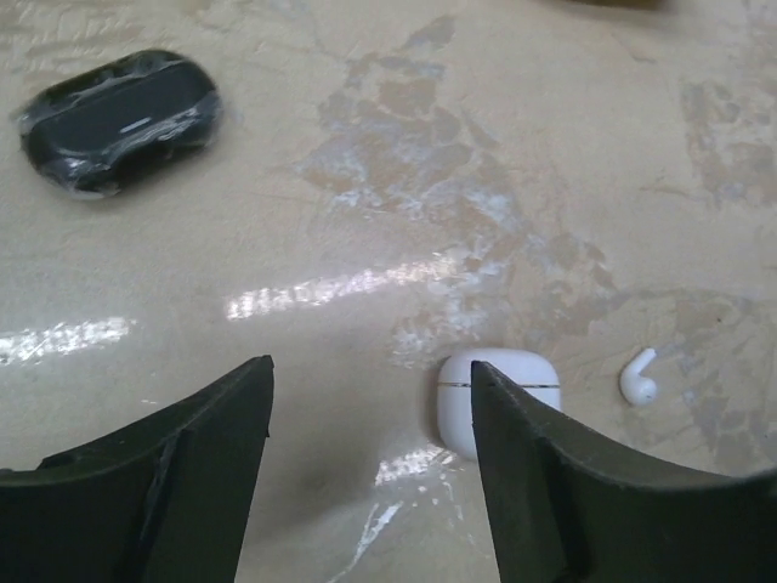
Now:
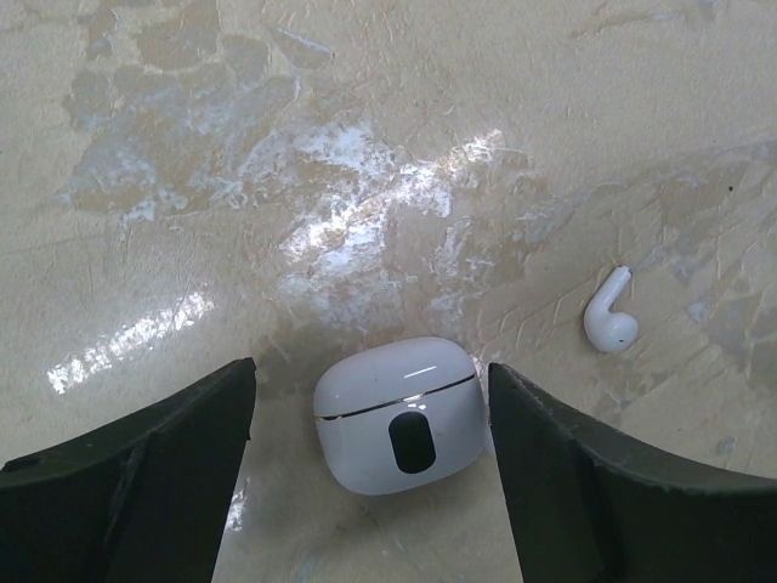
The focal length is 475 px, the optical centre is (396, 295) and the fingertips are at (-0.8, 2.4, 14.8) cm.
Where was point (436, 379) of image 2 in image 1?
[534, 379]
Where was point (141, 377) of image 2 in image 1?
[310, 317]
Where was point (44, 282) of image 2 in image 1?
[262, 222]
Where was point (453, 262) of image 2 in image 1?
[545, 309]
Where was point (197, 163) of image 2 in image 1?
[395, 179]
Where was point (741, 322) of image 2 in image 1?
[714, 415]
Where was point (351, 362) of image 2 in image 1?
[474, 353]
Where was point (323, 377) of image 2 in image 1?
[449, 356]
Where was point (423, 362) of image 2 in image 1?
[525, 365]
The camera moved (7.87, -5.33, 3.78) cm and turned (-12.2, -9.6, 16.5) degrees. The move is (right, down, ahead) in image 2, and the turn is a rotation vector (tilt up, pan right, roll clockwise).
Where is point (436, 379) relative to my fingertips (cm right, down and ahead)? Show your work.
Same point in image 1: (534, 379)
Lens distortion: small
Corrected for the turn = (534, 379) rotated by (12.2, 9.6, -16.5) degrees = (629, 223)
Shift in x = 629 - 436 = 193 px
Pixels from centre = 629 - 396 = 233 px
Depth = (focal length * move right - pixels from centre * move ahead) / shift = (475 * 7.87 - 233 * 3.78) / 193 = (3738.25 - 880.74) / 193 = 2857.51 / 193 = 14.8 cm
Right of the camera = (x - centre x) * depth / focal length = (436 - 396) * 14.8 / 475 = 1.2 cm
Down from the camera = (y - centre y) * depth / focal length = (379 - 295) * 14.8 / 475 = 2.6 cm
From the fingertips = (right, down, depth) - fingertips = (1.2, 2.6, 14.8) - (-0.8, 2.4, 14.8) = (2.0, 0.2, 0.0) cm
Between the fingers? maybe
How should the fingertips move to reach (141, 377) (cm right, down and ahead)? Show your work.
Same point in image 1: (310, 317)
Lens distortion: small
Corrected for the turn = (310, 317) rotated by (12.2, 9.6, -16.5) degrees = (385, 229)
Shift in x = 385 - 141 = 244 px
Pixels from centre = 385 - 396 = -11 px
Depth = (focal length * move right - pixels from centre * move ahead) / shift = (475 * 7.87 - (-11) * 3.78) / 244 = (3738.25 - (-41.58)) / 244 = 3779.83 / 244 = 15.5 cm
Right of the camera = (x - centre x) * depth / focal length = (141 - 396) * 15.5 / 475 = -8.3 cm
Down from the camera = (y - centre y) * depth / focal length = (377 - 295) * 15.5 / 475 = 2.7 cm
From the fingertips = (right, down, depth) - fingertips = (-8.3, 2.7, 15.5) - (-0.8, 2.4, 14.8) = (-7.5, 0.3, 0.7) cm
Between the fingers? no
